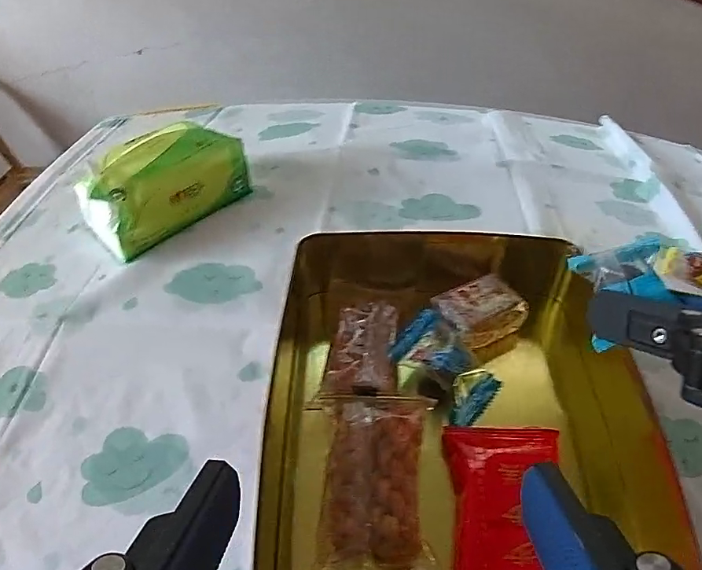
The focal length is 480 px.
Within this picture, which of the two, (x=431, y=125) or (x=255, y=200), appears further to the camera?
(x=431, y=125)

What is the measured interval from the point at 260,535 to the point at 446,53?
4.025 ft

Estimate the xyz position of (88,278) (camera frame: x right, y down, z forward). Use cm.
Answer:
(-21.2, -1.0, 35.1)

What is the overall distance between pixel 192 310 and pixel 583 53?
47.77 inches

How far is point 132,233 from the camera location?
351 millimetres

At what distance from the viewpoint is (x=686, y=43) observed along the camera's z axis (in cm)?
97.3

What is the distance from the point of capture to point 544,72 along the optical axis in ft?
3.689

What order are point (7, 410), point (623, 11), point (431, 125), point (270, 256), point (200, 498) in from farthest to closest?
1. point (623, 11)
2. point (431, 125)
3. point (270, 256)
4. point (7, 410)
5. point (200, 498)

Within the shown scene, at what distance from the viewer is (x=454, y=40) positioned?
110.9 cm

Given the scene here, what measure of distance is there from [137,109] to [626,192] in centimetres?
133.4

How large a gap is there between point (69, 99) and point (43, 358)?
1.358 m

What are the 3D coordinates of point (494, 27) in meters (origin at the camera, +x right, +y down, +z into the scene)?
(0.348, -0.665, 1.070)

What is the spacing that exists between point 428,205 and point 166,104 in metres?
1.165

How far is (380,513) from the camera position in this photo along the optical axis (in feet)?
0.618

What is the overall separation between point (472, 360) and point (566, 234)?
0.625 feet

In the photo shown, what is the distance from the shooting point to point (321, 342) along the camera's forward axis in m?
0.285

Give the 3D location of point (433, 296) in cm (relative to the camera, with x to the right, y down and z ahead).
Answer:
(5.3, 0.7, 31.0)

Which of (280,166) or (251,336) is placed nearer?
(251,336)

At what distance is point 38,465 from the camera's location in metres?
0.226

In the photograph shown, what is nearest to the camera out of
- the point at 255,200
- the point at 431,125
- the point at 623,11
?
the point at 255,200

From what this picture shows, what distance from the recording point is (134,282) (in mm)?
343

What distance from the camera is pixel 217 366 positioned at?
0.918 ft

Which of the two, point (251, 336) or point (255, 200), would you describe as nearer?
point (251, 336)
